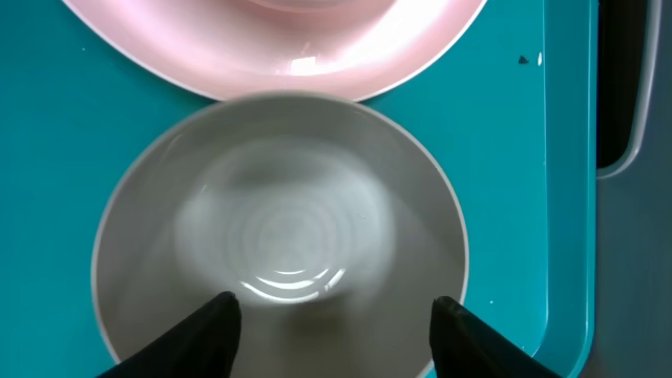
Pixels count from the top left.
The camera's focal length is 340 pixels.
To point directly at the teal tray at (498, 113), which way does the arm need to shift in the wrist camera view, upward or downward?
Answer: I'd say up.
Straight-line distance, gripper fingertips to the bowl at (284, 205), in m?
Answer: About 0.067 m straight-line.
Tool tip moves 0.2 m along its heading. Still short of the teal tray at (498, 113) afterwards? Return a boolean.
Answer: false
Relative to my gripper, is the teal tray at (498, 113) on the left or the right?
Answer: I'd say right.
